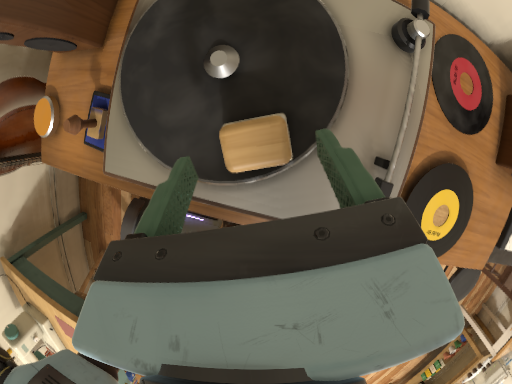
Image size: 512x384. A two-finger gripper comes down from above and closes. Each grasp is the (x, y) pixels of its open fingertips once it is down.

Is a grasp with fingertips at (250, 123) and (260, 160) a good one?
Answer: No

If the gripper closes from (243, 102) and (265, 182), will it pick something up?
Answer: Yes

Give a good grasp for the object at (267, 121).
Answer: [[250, 108], [263, 174]]

